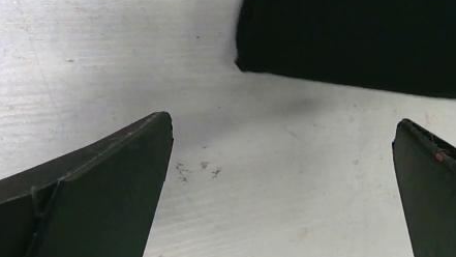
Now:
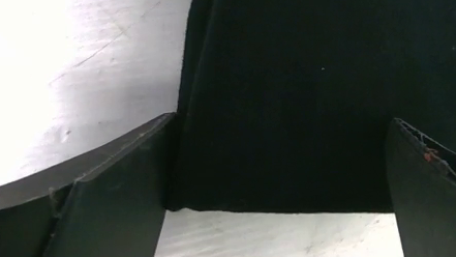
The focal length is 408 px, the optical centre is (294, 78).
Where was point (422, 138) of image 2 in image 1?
on the gripper
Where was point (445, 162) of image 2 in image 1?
on the gripper
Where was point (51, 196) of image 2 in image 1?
on the gripper
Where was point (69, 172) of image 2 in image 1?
on the gripper
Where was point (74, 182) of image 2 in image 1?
on the gripper
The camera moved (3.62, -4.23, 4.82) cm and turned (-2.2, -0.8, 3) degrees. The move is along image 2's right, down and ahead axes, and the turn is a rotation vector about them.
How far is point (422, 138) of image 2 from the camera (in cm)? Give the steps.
In image 1: it moves with the camera, so can't triangulate
Estimated depth: about 12.0 cm
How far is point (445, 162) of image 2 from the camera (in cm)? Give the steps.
In image 1: it moves with the camera, so can't triangulate
Estimated depth: about 9.8 cm
